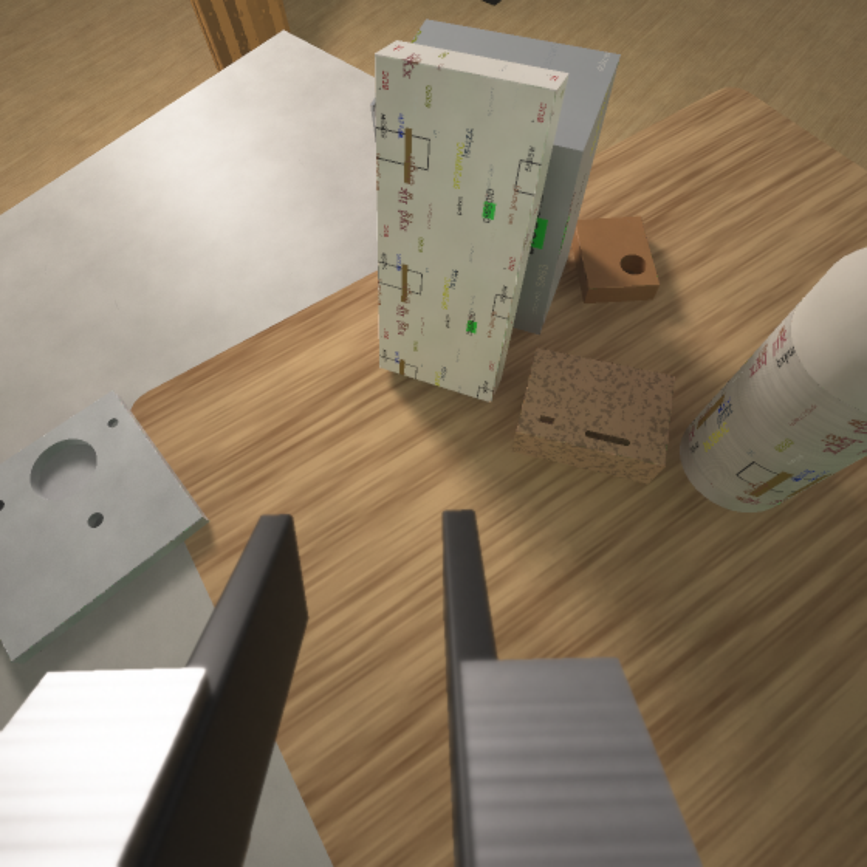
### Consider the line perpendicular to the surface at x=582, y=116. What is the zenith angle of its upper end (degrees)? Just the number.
0

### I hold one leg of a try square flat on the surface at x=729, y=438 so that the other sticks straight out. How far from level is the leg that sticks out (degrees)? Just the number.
0

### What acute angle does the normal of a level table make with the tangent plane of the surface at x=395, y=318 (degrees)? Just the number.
17

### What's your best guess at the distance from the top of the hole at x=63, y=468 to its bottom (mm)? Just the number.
8

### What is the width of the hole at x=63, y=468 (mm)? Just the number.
41

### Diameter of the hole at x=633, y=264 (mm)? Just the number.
18

